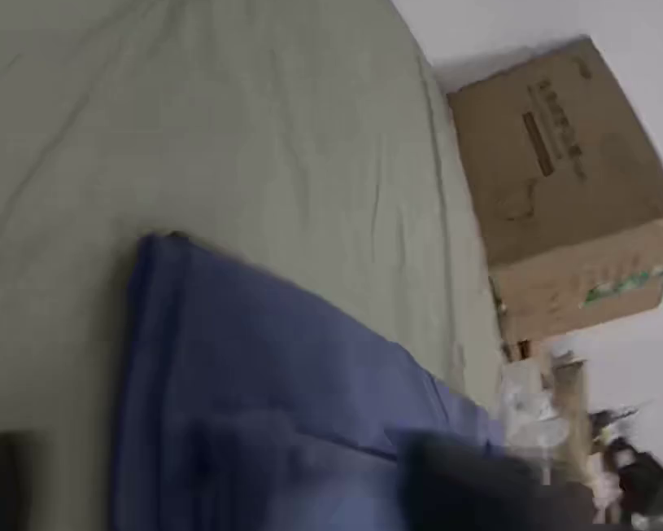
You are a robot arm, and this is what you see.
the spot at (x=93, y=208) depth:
154 millimetres
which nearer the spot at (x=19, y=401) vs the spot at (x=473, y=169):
The spot at (x=19, y=401)
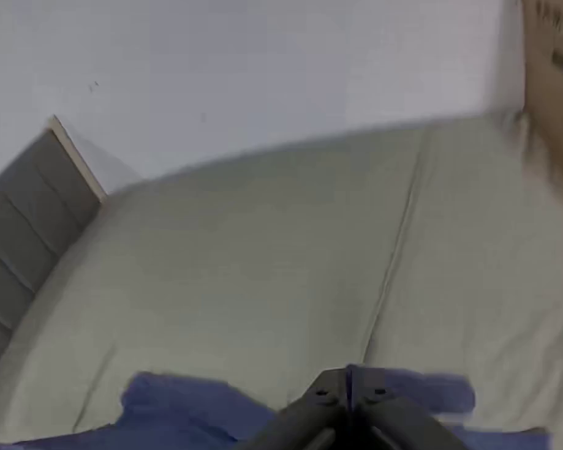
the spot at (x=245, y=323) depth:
555 millimetres
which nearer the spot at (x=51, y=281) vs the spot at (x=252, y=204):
The spot at (x=252, y=204)
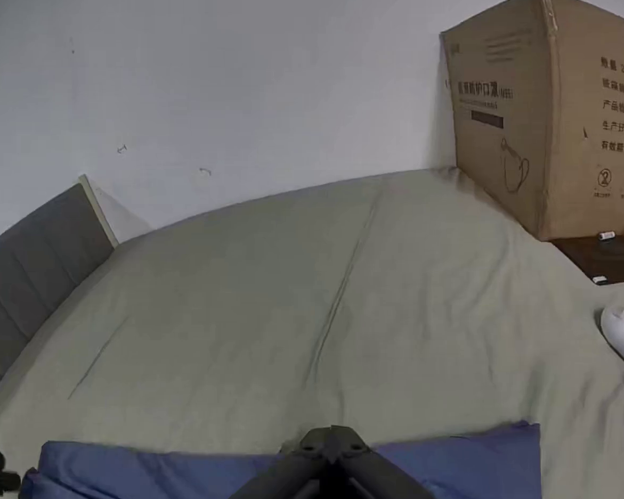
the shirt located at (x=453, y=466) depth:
208 millimetres
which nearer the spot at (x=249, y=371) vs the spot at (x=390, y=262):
The spot at (x=249, y=371)
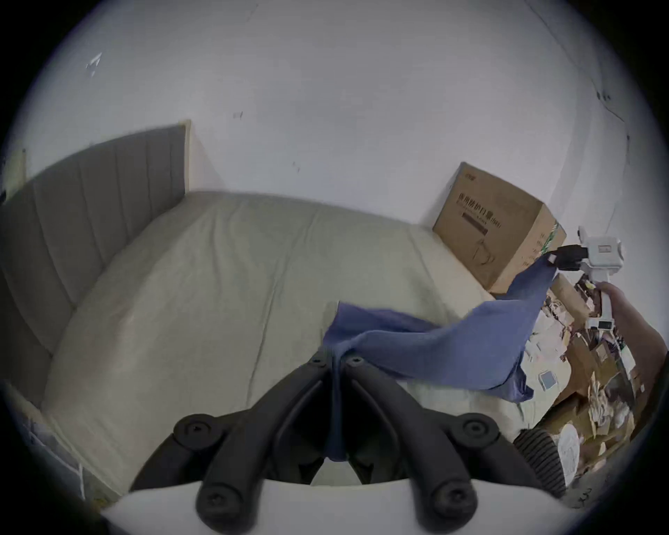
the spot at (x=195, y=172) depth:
794 millimetres
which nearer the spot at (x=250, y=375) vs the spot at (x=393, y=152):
The spot at (x=250, y=375)
